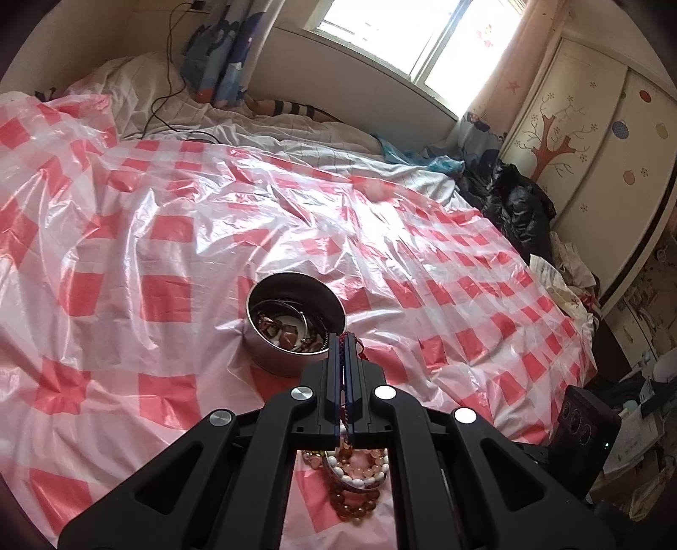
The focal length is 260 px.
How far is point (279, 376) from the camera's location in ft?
0.747

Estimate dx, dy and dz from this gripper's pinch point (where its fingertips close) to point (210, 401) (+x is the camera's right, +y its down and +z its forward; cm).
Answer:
(-10.1, 6.7, 4.4)

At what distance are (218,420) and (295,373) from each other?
0.174m

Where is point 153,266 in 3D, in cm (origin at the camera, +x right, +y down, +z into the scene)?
(-19.7, -0.9, 23.1)

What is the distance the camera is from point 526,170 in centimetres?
132.5

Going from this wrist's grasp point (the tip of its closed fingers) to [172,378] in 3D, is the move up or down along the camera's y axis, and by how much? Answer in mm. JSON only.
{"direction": "down", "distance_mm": 54}

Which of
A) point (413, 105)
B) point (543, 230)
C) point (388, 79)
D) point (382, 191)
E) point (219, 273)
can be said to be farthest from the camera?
point (413, 105)

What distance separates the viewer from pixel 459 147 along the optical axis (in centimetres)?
122.1

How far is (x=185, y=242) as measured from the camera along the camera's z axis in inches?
10.91

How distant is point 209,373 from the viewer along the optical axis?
0.643 ft

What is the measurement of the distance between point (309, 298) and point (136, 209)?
0.256m

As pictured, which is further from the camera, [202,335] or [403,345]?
[403,345]

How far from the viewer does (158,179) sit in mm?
325

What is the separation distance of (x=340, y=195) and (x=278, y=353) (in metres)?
0.457

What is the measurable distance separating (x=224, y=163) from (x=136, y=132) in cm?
30.9

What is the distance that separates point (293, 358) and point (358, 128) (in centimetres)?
117.2

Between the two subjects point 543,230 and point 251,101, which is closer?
point 251,101

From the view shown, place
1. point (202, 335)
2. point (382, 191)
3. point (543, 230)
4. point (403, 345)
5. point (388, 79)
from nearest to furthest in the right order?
1. point (202, 335)
2. point (403, 345)
3. point (382, 191)
4. point (543, 230)
5. point (388, 79)

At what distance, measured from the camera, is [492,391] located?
0.946 ft

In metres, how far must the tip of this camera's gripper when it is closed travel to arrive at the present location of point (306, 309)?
0.155

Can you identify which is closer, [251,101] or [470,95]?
[251,101]

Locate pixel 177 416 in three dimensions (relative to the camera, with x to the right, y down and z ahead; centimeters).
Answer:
(-12.5, 11.1, 15.5)

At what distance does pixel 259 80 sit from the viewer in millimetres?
786

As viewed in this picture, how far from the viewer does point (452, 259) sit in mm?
574

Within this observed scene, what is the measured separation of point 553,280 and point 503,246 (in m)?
0.272

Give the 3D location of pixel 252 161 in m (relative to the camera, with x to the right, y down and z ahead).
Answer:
(-0.190, -0.259, 0.534)

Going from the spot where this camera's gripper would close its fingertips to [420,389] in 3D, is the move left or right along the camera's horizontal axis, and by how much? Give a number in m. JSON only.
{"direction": "right", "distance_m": 0.096}
